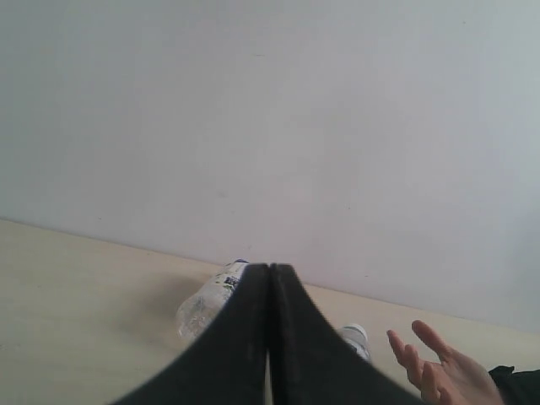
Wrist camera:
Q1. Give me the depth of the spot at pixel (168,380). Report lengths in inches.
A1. 2.5 in

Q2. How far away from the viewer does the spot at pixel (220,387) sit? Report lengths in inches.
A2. 2.4 in

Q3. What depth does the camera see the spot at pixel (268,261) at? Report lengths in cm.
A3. 75.7 cm

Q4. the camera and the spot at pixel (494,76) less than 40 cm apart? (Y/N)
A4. N

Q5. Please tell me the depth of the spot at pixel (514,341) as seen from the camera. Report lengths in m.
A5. 0.881 m

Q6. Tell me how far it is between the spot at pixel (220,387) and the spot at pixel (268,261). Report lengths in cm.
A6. 70.5 cm

